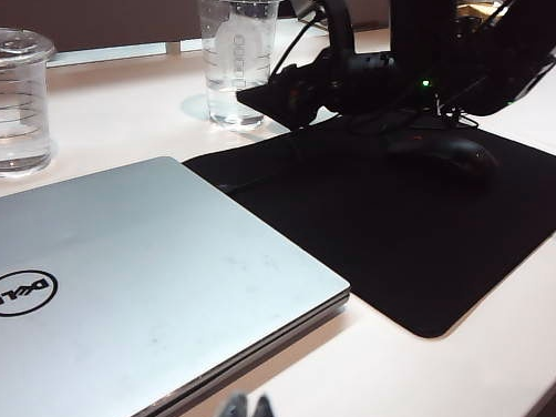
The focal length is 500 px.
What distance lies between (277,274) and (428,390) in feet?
0.37

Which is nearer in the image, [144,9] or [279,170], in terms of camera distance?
[279,170]

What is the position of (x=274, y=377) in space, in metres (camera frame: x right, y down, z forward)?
(-0.002, 0.094, 0.279)

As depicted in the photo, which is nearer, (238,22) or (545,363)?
(545,363)

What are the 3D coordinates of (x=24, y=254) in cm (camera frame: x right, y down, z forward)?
(-16.0, 2.9, 32.8)

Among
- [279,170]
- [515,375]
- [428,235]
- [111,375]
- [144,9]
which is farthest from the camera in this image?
[144,9]

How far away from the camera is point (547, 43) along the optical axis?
1.302 feet

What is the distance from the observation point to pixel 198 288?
12.13 inches

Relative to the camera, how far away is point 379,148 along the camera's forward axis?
0.55 m

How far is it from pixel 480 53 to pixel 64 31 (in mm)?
549

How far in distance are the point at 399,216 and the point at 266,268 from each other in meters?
0.15

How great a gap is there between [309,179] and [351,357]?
21.6 centimetres

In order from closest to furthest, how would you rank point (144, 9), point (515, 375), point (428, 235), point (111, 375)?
point (111, 375) < point (515, 375) < point (428, 235) < point (144, 9)

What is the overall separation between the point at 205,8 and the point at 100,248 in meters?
0.29

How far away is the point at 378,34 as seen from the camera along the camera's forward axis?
106.0 cm

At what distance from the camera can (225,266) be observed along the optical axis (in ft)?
1.07

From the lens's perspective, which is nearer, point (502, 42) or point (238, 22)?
point (502, 42)

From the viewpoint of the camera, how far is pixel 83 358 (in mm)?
259

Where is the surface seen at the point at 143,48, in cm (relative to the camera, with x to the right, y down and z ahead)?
(-20.8, -24.8, 79.3)

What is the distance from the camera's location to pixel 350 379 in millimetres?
280

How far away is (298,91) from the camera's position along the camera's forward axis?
491 millimetres

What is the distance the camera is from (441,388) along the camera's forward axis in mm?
278

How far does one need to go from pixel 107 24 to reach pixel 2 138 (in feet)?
1.19
